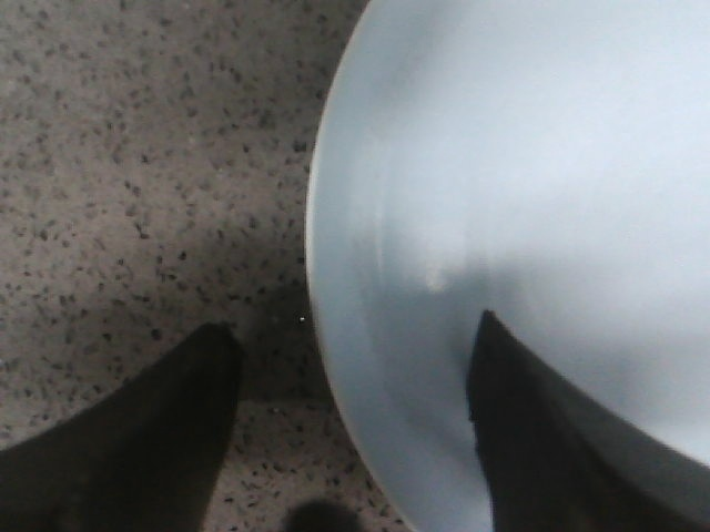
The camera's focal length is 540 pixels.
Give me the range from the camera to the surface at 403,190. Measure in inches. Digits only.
5.0
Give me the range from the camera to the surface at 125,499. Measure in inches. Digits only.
3.0
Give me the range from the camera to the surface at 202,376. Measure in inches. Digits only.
3.9
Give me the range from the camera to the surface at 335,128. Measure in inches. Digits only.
4.5
